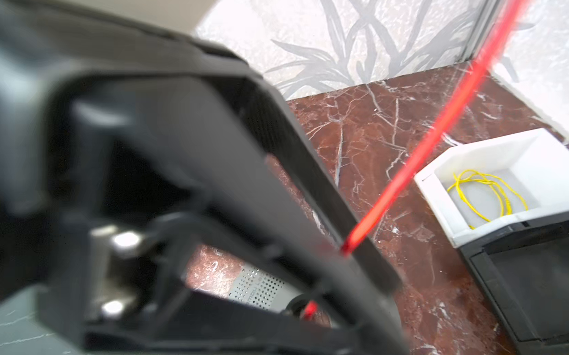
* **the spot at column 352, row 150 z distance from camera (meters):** 0.470
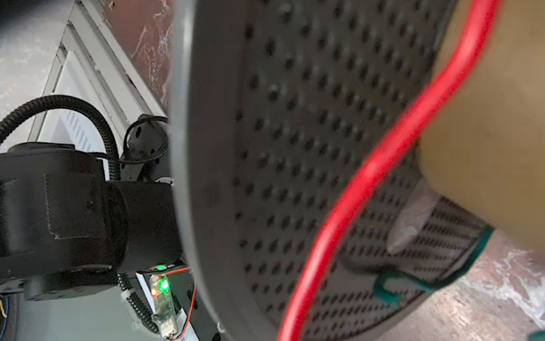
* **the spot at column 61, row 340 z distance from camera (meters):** 0.488
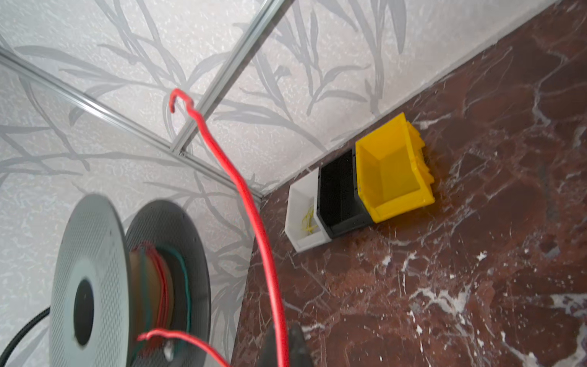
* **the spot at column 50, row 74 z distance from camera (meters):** 0.755
